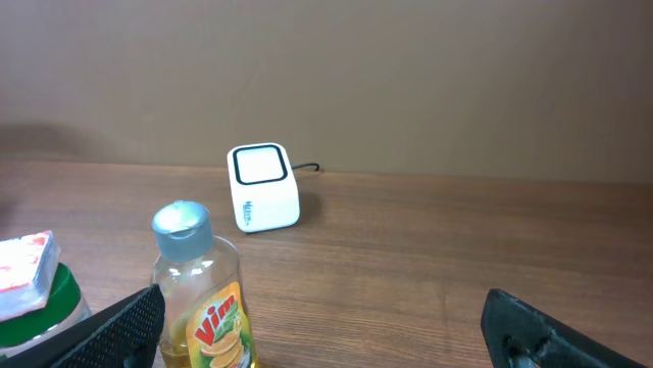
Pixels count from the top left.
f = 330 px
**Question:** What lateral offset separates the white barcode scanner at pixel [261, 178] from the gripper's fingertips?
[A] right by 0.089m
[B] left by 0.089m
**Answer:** B

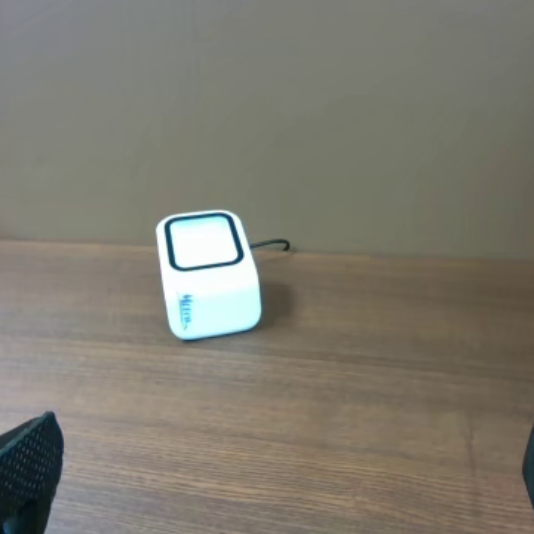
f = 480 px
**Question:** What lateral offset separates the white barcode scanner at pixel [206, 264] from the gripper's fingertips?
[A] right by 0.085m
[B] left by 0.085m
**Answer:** B

